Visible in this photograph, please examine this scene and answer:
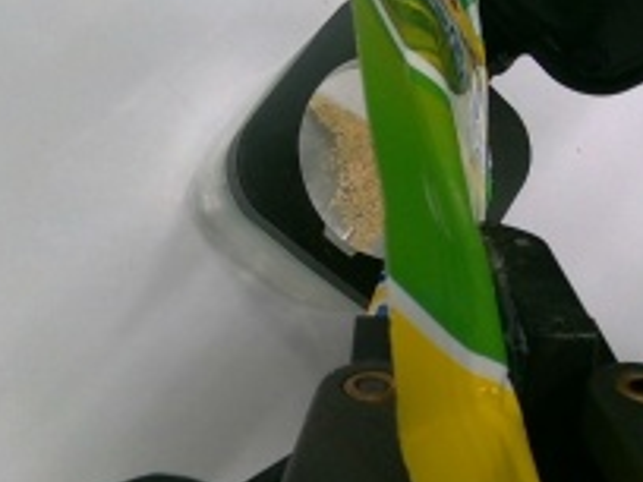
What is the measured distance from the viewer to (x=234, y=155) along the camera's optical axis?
0.177 m

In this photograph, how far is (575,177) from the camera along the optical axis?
1.010ft

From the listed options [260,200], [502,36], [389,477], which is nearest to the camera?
[389,477]

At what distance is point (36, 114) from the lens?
0.236 meters

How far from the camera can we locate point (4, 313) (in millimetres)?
230

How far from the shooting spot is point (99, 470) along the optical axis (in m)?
0.236

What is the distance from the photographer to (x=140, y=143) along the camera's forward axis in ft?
0.808

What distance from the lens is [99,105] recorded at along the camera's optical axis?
243 mm

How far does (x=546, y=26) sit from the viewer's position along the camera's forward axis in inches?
7.28

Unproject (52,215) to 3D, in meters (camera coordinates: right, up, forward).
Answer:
(-0.087, 0.008, 0.236)

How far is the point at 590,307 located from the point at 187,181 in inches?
7.47

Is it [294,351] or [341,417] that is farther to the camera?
[294,351]

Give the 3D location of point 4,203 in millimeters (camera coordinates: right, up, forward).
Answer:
(-100, 12, 232)

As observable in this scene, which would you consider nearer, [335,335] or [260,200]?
[260,200]

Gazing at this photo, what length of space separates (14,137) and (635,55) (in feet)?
0.627

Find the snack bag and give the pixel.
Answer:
(433, 209)

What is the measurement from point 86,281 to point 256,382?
0.226 ft

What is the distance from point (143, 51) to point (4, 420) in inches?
5.16
